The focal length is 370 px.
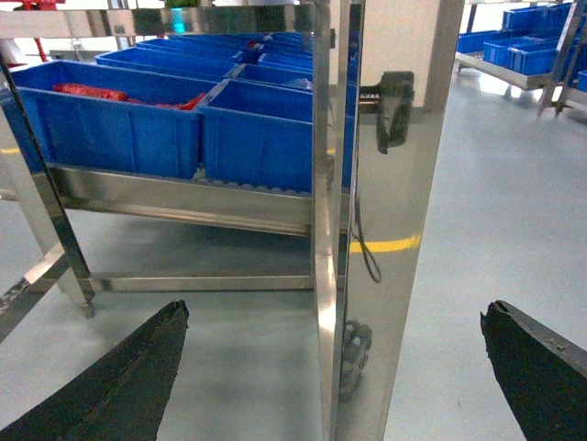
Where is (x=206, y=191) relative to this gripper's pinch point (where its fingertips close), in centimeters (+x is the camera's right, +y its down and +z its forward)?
(-22.3, -11.0, 73.9)

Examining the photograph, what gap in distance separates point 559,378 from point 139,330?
0.299ft

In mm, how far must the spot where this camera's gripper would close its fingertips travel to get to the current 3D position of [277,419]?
668

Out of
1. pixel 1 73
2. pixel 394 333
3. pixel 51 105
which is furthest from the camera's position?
pixel 51 105

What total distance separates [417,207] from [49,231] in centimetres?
82.5

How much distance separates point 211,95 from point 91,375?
90.2 cm

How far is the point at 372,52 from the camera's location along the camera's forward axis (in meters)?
0.139

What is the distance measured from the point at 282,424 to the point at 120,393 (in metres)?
0.683

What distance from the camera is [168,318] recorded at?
0.091 meters

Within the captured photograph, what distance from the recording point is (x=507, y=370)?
0.089 m

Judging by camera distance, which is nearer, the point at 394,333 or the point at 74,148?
the point at 394,333

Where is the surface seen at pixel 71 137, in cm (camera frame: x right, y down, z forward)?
(-51.7, -20.8, 82.1)

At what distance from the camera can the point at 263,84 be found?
3.602 ft

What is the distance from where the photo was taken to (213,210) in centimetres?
87.0

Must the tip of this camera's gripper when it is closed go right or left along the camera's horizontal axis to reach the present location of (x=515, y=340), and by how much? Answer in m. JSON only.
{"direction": "right", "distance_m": 0.041}

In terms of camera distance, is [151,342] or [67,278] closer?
[151,342]

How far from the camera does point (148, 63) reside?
1403mm

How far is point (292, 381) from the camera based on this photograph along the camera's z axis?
0.746 meters

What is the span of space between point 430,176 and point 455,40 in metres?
0.056

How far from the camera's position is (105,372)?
2.88 inches

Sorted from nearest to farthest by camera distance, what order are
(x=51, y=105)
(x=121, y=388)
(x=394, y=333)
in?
(x=121, y=388) < (x=394, y=333) < (x=51, y=105)

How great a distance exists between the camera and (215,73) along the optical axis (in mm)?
1405

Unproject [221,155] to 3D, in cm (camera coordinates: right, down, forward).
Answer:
(-18.3, -17.1, 85.1)

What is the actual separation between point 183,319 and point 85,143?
887 mm

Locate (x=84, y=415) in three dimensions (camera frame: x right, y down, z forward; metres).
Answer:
(-0.038, 0.032, 0.064)

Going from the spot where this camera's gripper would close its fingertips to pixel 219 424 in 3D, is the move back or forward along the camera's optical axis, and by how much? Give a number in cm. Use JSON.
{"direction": "forward", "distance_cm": 57.3}

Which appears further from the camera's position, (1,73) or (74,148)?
(74,148)
